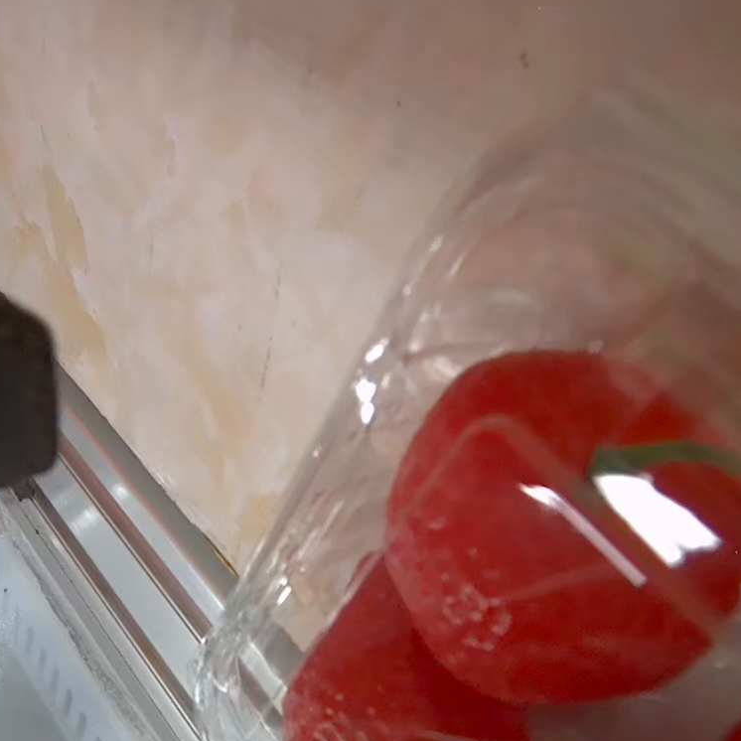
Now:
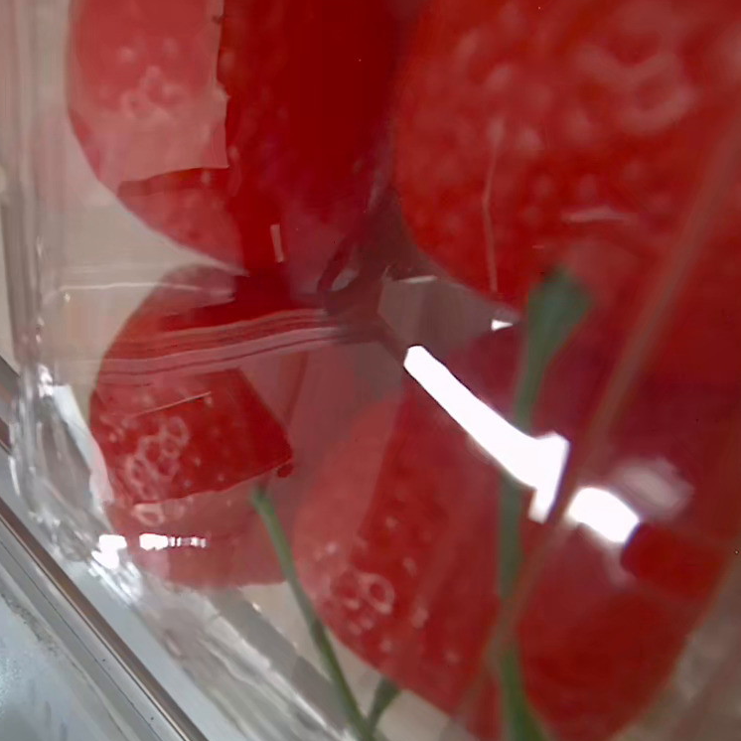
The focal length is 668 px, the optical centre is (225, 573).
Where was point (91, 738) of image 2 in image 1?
out of view
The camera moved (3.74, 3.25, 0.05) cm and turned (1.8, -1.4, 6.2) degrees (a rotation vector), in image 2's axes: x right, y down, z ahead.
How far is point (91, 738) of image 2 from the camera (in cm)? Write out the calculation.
In image 1: out of view, so can't triangulate
Estimated depth ≈ 22.1 cm
